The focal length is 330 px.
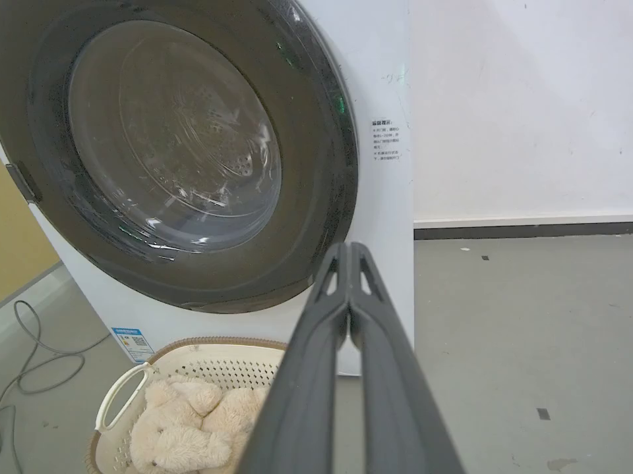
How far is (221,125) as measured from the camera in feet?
1.511

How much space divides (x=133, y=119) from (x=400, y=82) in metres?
0.388

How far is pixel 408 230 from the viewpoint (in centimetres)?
42.4

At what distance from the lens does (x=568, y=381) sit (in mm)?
559

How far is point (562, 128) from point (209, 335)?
3.165 ft

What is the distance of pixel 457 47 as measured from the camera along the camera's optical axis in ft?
2.405

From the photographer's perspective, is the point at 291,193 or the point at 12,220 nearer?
the point at 291,193

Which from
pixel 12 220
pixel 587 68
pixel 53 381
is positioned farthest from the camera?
pixel 12 220

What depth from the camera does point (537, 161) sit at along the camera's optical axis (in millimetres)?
821

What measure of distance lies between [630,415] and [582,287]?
0.337 m

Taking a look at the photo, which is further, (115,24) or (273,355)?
(273,355)

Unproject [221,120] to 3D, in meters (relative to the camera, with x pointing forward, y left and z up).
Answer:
(0.455, 0.130, 0.162)

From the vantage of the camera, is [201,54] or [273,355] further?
[273,355]

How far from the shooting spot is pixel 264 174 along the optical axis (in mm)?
478

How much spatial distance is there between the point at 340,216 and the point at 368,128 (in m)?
0.107

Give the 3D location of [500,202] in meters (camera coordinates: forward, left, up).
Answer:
(0.900, -0.539, 0.101)

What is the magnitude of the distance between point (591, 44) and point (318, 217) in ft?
2.623

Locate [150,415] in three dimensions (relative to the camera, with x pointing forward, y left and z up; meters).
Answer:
(0.498, 0.249, -0.269)

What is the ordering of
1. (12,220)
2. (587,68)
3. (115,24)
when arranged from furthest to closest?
(12,220)
(587,68)
(115,24)

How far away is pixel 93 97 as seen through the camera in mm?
456

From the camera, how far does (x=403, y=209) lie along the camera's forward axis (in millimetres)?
409

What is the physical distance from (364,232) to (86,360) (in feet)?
2.686

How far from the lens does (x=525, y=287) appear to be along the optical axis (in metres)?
0.777
